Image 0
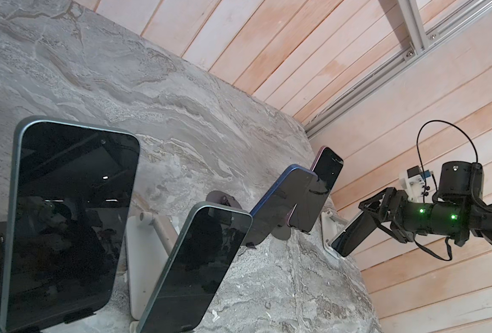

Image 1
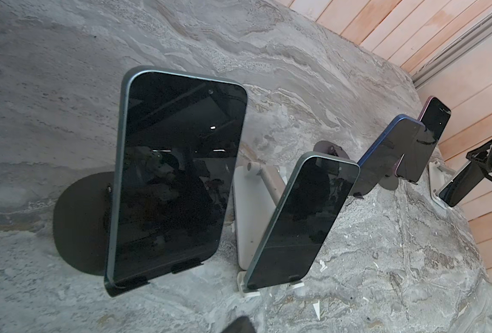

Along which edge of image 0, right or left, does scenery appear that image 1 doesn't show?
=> right
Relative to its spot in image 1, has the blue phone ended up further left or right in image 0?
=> left
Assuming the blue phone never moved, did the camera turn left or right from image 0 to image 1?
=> left
